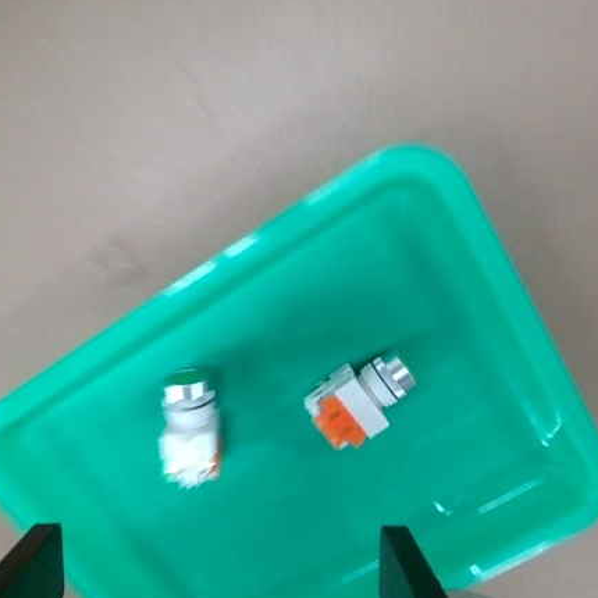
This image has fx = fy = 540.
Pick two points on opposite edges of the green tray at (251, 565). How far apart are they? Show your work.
Actual span: about 32.1 cm
Edges: (80, 593), (531, 307)
Span in pixels = sqrt((531 - 80)^2 + (593 - 307)^2) = 534 px
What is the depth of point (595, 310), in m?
0.319
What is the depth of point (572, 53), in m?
0.275
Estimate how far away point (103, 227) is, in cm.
30.7
